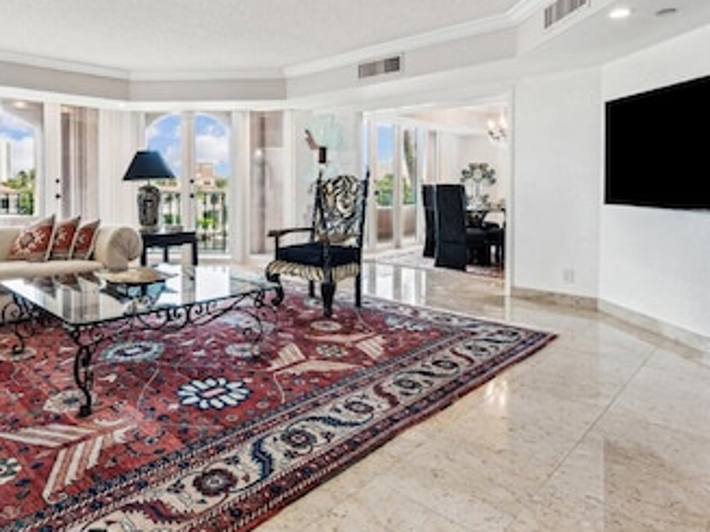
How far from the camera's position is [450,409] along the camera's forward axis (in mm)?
2858

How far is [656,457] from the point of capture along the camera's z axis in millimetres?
2539

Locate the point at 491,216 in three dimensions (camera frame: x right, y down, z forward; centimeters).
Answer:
(207, -87, 913)

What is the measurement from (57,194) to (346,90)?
11.8ft

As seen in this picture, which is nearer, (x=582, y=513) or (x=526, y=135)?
(x=582, y=513)

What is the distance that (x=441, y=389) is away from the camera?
10.1 feet

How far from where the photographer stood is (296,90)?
20.4ft

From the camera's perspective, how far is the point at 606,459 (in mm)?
2480

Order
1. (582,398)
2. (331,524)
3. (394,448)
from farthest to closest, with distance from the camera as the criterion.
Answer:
(582,398), (394,448), (331,524)

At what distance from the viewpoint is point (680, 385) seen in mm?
3391

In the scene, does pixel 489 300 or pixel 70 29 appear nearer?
pixel 70 29

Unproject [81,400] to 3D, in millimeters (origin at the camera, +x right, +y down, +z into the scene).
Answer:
(-1361, 659, 2546)

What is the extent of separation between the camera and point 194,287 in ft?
11.1

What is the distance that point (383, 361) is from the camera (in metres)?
3.43

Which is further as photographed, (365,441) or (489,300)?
(489,300)

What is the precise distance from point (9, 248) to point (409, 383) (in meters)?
3.36

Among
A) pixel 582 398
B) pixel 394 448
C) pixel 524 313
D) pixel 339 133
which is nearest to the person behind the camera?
pixel 394 448

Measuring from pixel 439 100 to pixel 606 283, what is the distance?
8.30ft

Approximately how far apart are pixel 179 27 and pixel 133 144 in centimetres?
255

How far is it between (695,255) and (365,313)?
7.48 ft

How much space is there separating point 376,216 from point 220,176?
2.59 meters

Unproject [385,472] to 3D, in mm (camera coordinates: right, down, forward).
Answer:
(85, 775, 2236)

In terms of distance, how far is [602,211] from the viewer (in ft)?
16.7
